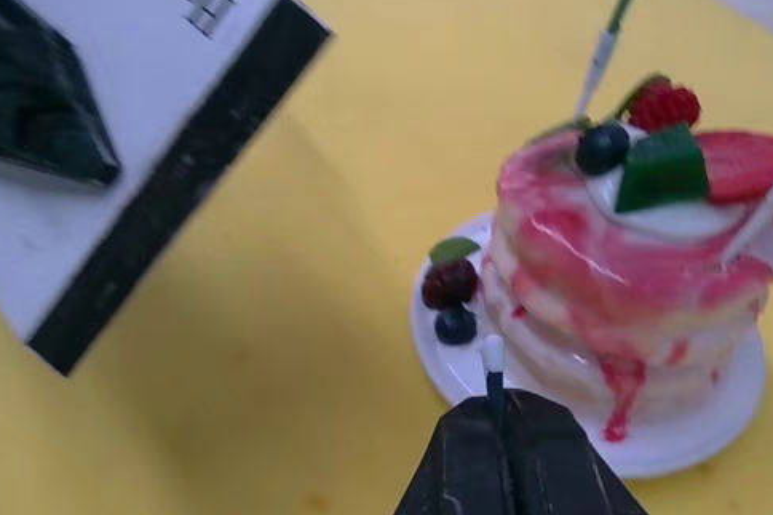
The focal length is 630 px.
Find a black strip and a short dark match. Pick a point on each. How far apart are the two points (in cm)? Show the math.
Black strip: at (176, 207), depth ≈ 11.1 cm
Short dark match: at (492, 362), depth ≈ 10.9 cm
Gap in the image plane ≈ 6.3 cm
Depth gap = 11.1 - 10.9 = 0.2 cm
Total distance = sqrt(gap in the image plane^2 + depth gap^2) = sqrt(6.3^2 + 0.2^2) = 6.3 cm
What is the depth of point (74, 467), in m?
0.181
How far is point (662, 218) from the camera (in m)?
0.152
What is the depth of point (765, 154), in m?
0.153
